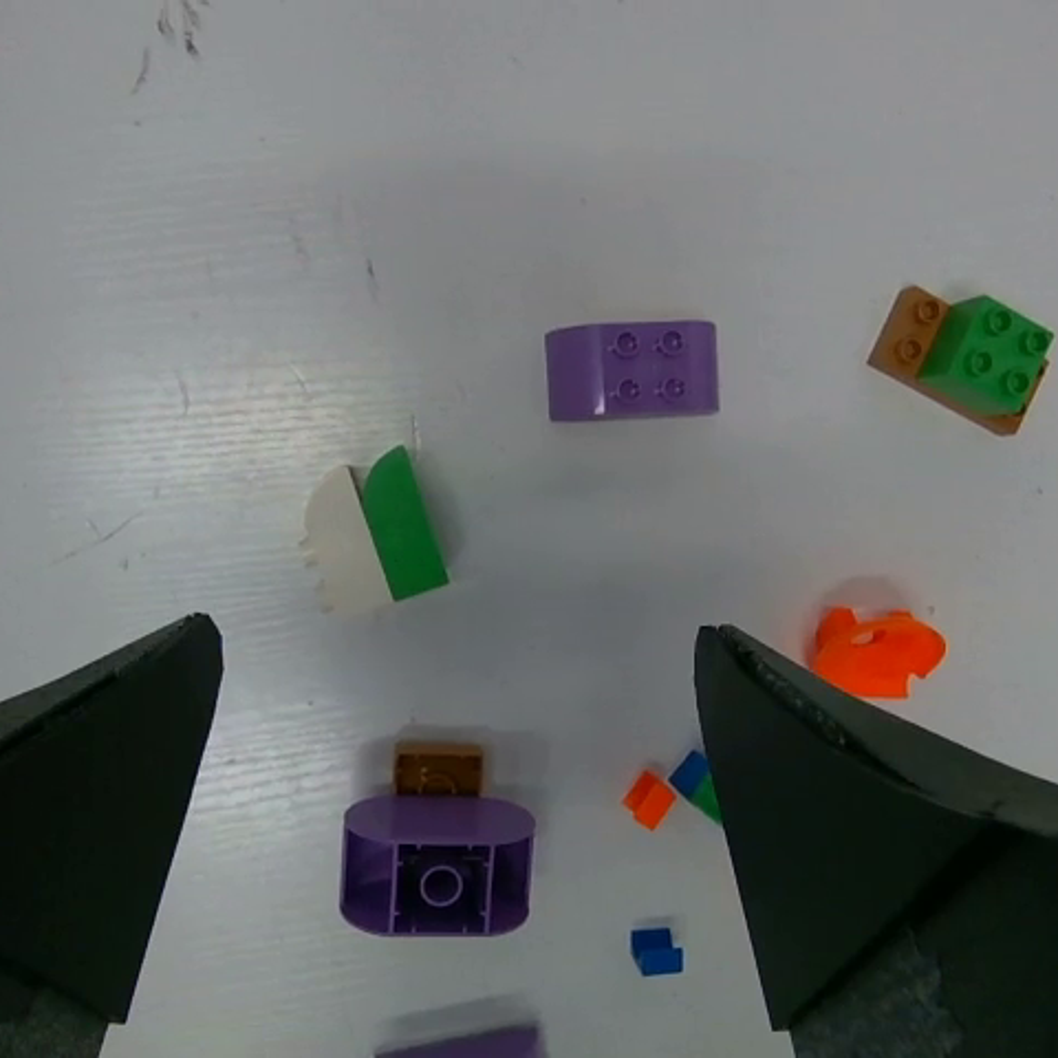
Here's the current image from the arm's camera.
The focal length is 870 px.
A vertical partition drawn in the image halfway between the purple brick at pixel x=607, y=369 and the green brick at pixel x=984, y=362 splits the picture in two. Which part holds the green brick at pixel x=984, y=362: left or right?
Right.
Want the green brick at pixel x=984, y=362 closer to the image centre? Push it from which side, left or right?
Right.
